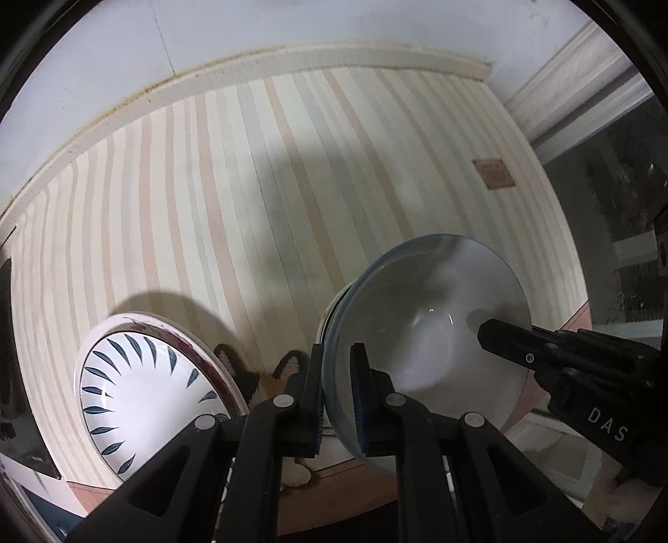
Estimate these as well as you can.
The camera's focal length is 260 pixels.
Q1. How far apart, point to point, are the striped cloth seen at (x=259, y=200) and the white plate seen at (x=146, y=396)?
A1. approximately 23.2 centimeters

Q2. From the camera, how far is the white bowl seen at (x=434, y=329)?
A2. approximately 15.3 centimeters

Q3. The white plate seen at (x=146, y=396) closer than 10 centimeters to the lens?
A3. no

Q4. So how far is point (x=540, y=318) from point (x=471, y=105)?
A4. approximately 36.9 centimeters

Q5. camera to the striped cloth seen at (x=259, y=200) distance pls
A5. approximately 23.8 centimeters

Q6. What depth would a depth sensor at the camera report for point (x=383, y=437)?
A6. approximately 6.5 centimeters

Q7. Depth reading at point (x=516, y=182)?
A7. approximately 29.8 centimeters

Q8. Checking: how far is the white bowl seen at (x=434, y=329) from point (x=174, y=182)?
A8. approximately 29.3 centimeters

